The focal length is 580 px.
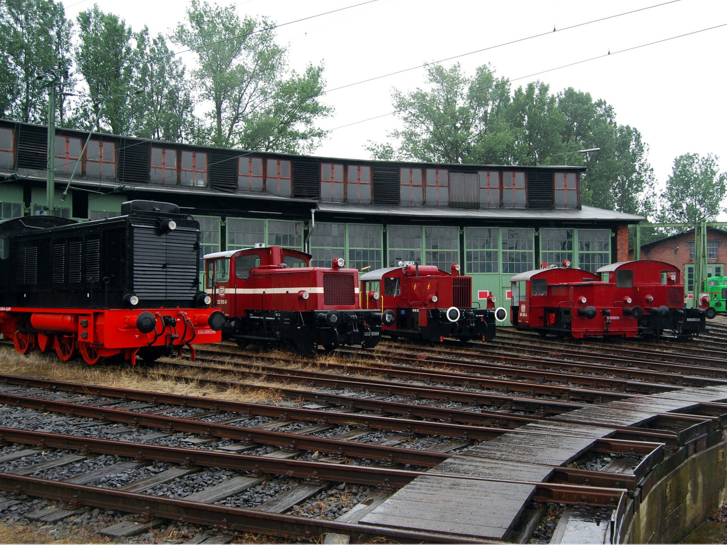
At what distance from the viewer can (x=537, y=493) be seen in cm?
497

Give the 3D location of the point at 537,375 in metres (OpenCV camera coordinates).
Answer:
(3.42, 2.02, 11.38)

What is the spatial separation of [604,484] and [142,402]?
6.81 m

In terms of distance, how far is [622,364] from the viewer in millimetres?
13957

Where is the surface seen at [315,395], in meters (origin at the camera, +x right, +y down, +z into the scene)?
(-0.75, 1.92, 9.06)

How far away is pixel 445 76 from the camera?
48.4 meters

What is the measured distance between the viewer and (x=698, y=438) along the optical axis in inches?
278

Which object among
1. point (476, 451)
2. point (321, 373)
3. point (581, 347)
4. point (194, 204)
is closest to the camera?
point (476, 451)

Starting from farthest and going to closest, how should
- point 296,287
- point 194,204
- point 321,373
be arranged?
point 194,204 > point 296,287 > point 321,373

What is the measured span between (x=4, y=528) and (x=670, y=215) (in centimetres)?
6820

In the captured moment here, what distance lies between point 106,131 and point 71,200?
20.2m

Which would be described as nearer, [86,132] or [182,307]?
[182,307]

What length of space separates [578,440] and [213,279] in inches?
452

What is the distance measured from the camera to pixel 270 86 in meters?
40.0

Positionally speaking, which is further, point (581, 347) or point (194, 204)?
point (194, 204)

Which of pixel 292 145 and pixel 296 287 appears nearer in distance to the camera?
pixel 296 287

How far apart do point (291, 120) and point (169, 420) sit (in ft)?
110

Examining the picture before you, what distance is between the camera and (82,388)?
32.3 feet

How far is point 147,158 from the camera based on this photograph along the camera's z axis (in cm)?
2337

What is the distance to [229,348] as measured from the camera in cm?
1617

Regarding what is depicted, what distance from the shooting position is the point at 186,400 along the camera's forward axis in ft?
28.7

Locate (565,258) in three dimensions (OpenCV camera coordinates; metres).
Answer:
(9.35, -0.67, 26.86)

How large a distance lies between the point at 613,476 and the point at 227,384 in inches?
262
